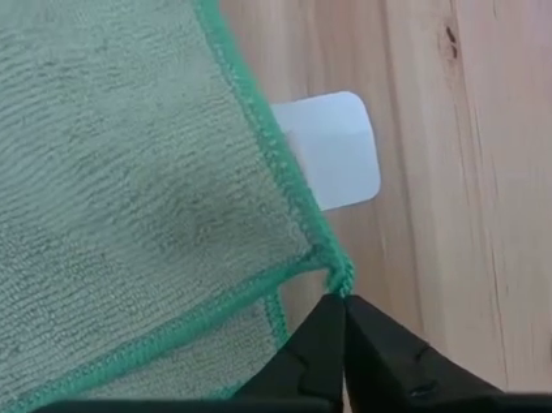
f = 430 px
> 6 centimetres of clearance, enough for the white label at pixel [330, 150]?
yep
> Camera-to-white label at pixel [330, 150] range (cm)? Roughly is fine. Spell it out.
thirteen centimetres
